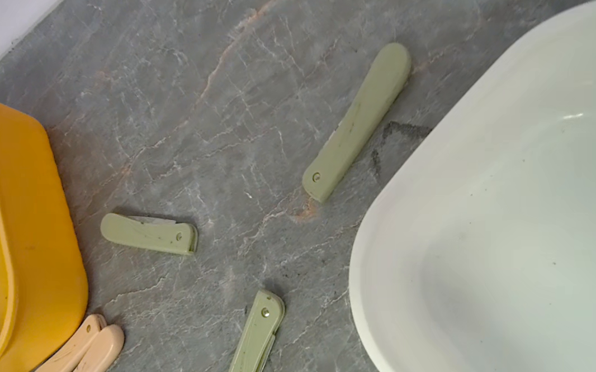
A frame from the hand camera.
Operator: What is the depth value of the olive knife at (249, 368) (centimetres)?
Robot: 22.9cm
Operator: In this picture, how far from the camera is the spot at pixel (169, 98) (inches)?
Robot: 12.8in
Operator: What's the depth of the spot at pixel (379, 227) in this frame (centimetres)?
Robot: 15.5cm
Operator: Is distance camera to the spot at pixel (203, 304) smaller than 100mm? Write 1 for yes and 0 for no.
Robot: 0
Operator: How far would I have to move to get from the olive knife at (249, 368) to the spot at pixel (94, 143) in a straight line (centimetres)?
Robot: 24.5cm
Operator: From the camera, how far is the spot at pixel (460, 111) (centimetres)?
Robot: 14.7cm
